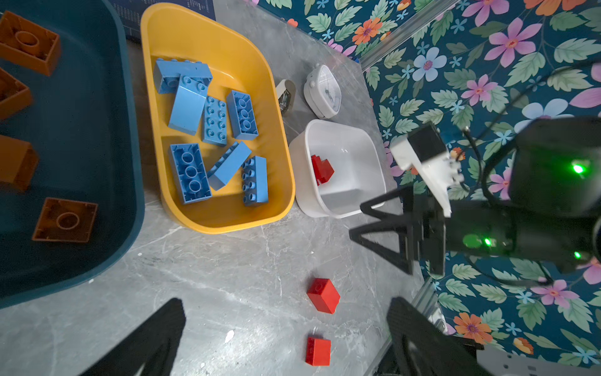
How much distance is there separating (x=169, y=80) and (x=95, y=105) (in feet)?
0.255

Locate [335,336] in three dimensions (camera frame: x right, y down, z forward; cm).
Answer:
(7.3, 23.7, 35.8)

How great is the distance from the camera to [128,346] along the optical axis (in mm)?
66

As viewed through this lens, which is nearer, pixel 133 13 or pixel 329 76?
pixel 133 13

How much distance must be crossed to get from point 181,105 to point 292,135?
0.693 feet

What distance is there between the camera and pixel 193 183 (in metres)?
0.249

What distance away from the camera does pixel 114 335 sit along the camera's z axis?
7.47 inches

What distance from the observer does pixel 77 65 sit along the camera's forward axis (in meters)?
0.216

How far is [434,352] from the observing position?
0.066 meters

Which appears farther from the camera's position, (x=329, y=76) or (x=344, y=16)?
(x=344, y=16)

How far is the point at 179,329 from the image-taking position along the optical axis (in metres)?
0.090

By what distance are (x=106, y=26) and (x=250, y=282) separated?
302mm

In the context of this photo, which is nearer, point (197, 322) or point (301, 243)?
point (197, 322)

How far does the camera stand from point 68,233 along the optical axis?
175 millimetres

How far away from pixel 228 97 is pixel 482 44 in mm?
678

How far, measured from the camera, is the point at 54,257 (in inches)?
6.91

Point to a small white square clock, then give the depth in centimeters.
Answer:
[321,91], 44.5 centimeters

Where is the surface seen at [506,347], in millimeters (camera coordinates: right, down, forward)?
(594, 413, 580)
